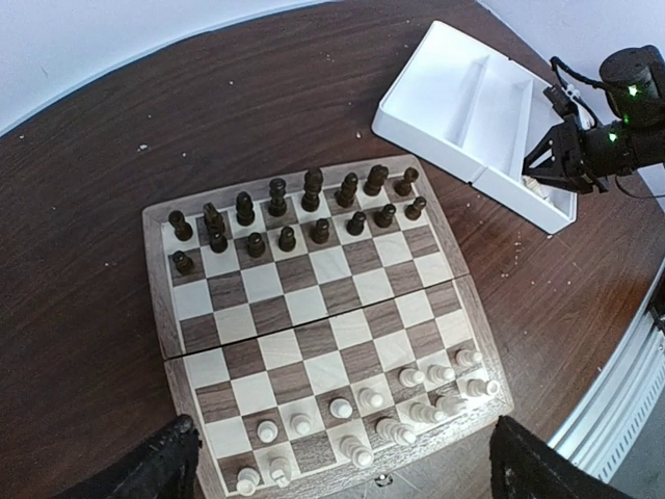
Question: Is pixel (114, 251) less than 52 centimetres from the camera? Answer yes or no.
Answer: Yes

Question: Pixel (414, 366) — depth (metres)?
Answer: 0.288

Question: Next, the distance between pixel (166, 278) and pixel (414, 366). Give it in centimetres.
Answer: 22.6

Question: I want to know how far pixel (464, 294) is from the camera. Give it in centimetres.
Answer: 31.8

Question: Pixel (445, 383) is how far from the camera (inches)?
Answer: 11.3

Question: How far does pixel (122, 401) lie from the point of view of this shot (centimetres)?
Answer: 25.5

